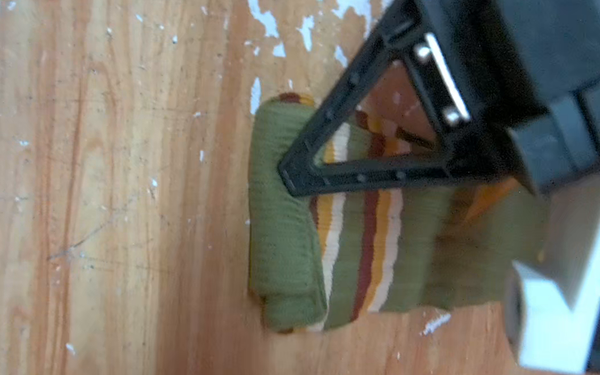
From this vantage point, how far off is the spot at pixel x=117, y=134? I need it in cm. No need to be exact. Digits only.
14

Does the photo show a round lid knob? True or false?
False.

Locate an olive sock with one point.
x=357, y=251

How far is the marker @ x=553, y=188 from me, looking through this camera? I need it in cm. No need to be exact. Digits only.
Can't see any marker.

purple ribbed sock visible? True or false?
False.

